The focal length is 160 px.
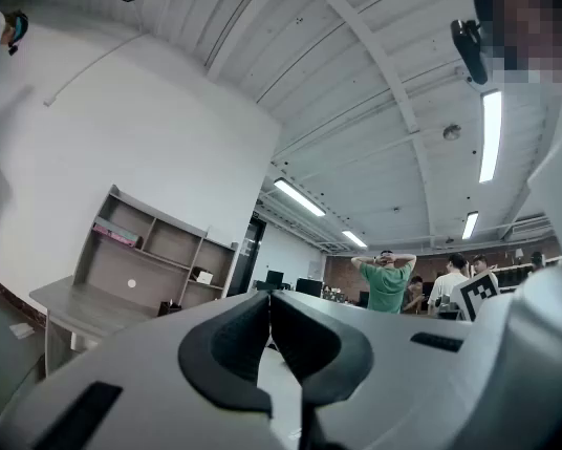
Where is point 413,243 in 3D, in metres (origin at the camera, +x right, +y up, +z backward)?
(4.190, -0.633, -4.253)

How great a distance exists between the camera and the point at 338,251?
230.30 inches

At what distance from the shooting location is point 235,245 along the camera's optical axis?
1094mm

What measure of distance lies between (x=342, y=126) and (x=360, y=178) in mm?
1048

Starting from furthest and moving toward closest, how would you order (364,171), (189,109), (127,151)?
(364,171)
(189,109)
(127,151)

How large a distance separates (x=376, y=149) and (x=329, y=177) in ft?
3.07

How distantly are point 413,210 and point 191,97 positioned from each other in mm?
4071

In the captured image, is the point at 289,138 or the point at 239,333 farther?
the point at 289,138

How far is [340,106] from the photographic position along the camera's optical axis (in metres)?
1.45

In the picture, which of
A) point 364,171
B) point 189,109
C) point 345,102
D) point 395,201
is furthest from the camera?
point 395,201

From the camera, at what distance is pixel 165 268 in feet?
2.76

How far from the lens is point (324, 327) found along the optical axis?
67mm

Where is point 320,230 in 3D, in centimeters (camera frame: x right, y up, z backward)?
(116.7, -16.0, -465.5)

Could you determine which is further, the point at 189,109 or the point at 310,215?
the point at 310,215

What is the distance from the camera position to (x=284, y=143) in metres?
2.12

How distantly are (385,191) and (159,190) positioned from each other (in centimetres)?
320.3

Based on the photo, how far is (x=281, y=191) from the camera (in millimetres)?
3268

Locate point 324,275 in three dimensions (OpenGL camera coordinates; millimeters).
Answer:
(1685, -1945, -5930)

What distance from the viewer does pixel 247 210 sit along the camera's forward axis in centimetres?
131.9

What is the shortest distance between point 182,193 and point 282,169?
6.591 feet

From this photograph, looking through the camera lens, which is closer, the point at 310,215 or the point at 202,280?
the point at 202,280

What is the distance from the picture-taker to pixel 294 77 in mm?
1233

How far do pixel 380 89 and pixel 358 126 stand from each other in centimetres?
51.6
